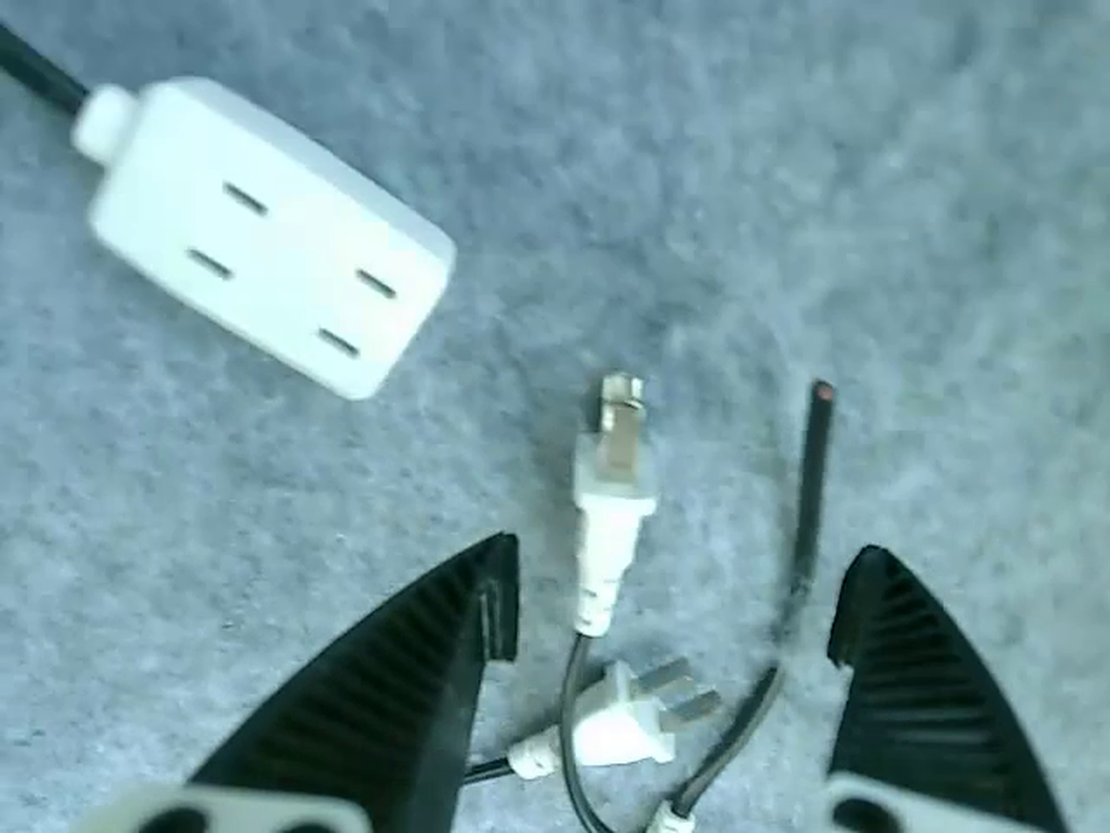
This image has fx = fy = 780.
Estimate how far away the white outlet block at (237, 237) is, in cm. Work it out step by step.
Actual size ≈ 3.3 cm
Edge pixels: (194, 307), (302, 136)
Apparent size = √((302 − 194)² + (307 − 136)²) = 202 px
Depth = focal length × actual size ÷ apparent size = 780 × 3.3 ÷ 202 = 12.7 cm
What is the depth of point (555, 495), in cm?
16.4
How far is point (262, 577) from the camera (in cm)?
17.7
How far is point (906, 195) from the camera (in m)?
0.134
